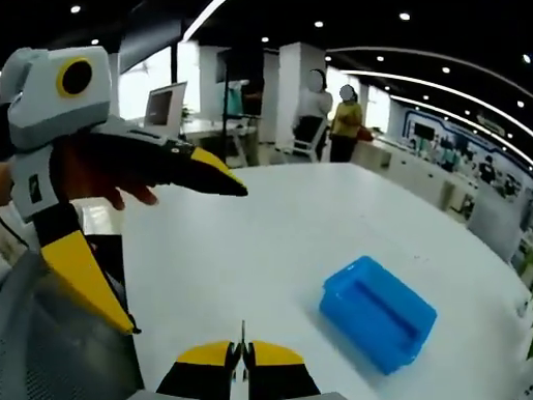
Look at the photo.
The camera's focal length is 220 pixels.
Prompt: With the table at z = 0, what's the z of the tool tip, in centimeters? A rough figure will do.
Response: 14 cm

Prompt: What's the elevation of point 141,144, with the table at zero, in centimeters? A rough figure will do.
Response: 23 cm

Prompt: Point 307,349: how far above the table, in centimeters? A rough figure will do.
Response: 0 cm

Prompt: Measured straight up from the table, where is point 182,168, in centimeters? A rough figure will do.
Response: 21 cm

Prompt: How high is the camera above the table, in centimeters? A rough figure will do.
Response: 26 cm

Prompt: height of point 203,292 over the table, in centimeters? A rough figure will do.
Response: 0 cm

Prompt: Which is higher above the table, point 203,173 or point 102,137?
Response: Point 102,137

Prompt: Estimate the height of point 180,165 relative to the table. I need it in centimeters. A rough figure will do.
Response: 21 cm

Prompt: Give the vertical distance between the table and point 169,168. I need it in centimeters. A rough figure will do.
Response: 21 cm

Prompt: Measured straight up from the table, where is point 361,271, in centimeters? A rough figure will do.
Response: 3 cm

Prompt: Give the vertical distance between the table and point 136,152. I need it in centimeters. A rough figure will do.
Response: 23 cm

